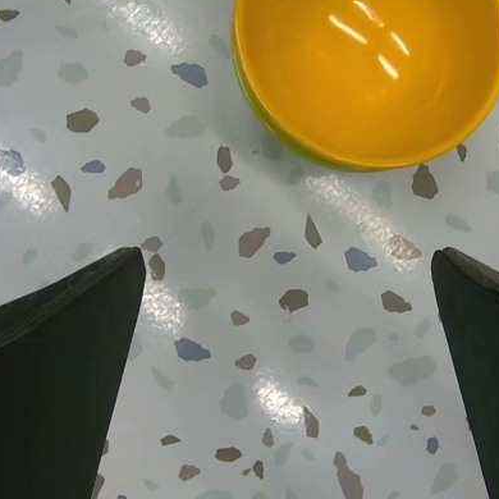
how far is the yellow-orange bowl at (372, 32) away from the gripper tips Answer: I'd put it at 0.140 metres.
